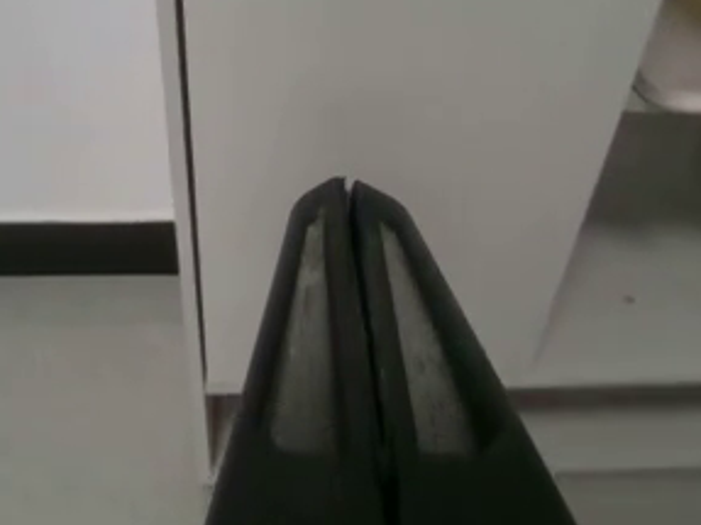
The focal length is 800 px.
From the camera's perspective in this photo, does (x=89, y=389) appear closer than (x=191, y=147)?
No

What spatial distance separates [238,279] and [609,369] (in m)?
0.356

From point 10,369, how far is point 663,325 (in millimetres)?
662

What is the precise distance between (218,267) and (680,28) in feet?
1.346

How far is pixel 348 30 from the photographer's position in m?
0.452

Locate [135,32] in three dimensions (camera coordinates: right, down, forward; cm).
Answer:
(-20.8, -22.1, 75.2)

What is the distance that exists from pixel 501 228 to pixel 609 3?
0.558 ft

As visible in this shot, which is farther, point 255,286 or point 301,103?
point 255,286

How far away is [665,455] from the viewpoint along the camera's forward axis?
0.834m

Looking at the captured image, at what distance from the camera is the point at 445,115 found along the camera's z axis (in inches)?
19.77

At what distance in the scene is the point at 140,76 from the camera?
0.788 meters

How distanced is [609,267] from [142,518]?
0.513 m

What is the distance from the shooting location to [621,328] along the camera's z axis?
0.765m

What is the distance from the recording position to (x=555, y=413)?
2.805 ft

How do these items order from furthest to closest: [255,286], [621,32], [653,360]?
[653,360] → [255,286] → [621,32]

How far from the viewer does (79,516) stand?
2.430 feet

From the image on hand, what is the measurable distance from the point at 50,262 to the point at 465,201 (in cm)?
56.8

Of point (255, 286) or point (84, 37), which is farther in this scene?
point (84, 37)

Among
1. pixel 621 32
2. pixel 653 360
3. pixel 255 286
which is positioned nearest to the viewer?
pixel 621 32

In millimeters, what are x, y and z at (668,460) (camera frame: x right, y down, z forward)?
(313, 197, 832)

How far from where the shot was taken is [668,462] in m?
0.831

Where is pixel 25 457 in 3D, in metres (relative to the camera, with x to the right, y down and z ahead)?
(-0.324, 0.194, 0.776)

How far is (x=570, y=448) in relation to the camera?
817 mm
